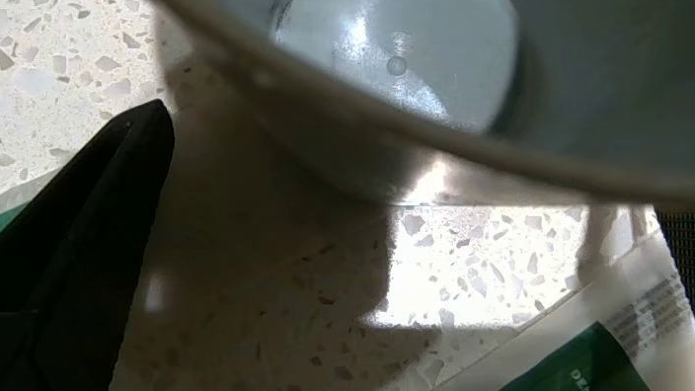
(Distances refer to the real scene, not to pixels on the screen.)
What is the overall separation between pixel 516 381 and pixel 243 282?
0.188 ft

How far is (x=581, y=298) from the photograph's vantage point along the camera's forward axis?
0.131 meters

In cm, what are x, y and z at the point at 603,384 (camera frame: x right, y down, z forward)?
(4.8, 3.5, 12.1)

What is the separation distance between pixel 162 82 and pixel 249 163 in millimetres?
26

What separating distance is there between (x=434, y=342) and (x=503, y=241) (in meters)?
0.026

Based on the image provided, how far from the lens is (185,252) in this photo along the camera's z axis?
0.436ft

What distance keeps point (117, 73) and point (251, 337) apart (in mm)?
63

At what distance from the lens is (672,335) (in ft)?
0.410

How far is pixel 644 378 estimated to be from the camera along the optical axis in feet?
0.400

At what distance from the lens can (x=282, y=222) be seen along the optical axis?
0.134 m

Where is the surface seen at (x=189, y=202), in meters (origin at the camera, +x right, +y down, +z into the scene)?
(-0.033, 0.001, 0.134)

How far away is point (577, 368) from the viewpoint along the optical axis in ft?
0.400

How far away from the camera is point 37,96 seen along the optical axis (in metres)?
0.135

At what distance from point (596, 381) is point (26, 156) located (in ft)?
0.404

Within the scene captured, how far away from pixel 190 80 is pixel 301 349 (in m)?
0.061

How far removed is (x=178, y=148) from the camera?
0.135 meters

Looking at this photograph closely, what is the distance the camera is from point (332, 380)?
0.131 m

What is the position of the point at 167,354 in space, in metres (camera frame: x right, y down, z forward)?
(-0.037, 0.032, 0.131)
